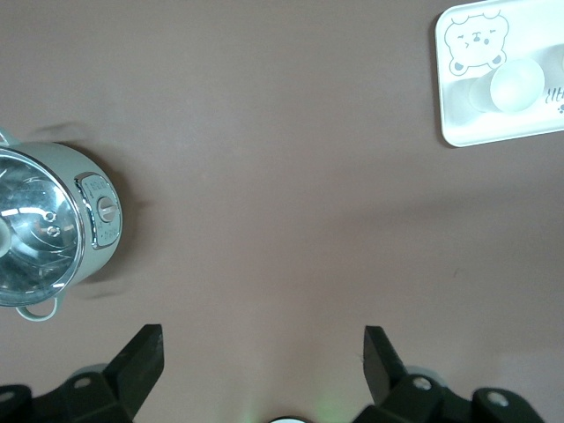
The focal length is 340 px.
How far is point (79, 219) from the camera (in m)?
0.49
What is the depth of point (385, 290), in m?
0.65
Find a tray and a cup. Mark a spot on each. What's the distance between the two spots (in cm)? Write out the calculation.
Tray: pixel (482, 35), depth ≈ 55.2 cm
Cup: pixel (508, 90), depth ≈ 52.1 cm
Gap in the image plane ≈ 10.3 cm
Depth gap = 55.2 - 52.1 = 3.1 cm
Straight-line distance = √(gap in the image plane² + depth gap²) = √(10.3² + 3.1²) = 10.8 cm
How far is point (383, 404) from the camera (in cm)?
9.2
